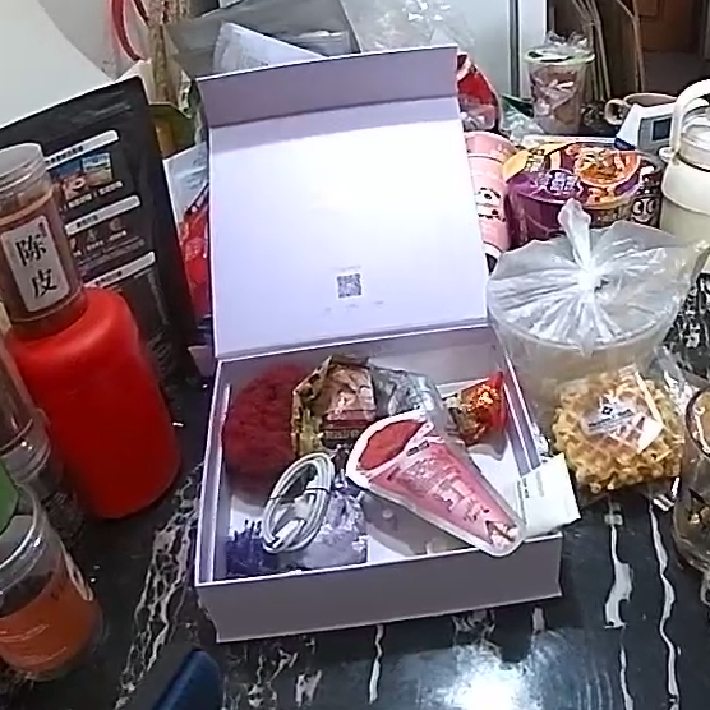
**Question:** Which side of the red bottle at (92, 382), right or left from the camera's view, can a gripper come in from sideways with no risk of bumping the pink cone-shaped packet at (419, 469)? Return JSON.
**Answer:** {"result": "left"}

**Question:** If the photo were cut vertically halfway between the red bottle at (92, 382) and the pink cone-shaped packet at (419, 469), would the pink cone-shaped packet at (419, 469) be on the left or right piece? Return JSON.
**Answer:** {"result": "right"}

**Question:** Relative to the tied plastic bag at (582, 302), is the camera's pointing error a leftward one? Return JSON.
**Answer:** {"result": "yes"}

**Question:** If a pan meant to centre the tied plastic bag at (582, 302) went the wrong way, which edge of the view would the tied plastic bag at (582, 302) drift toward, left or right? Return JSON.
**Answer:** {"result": "right"}

